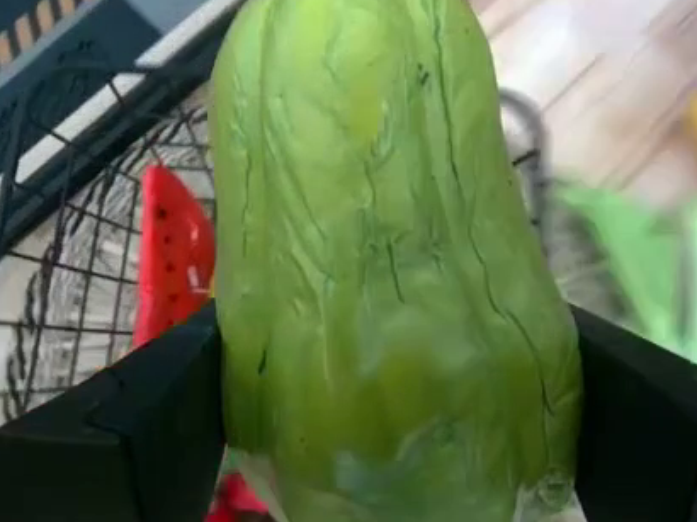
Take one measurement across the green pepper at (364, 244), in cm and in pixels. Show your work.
Physical size ≈ 4.9 cm
Edge pixels: (217, 248), (538, 240)
Size in pixels = sqrt((538 - 217)^2 + (248 - 240)^2) = 321 px
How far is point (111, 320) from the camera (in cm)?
34.5
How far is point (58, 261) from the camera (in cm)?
35.2
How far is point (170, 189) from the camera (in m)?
0.298
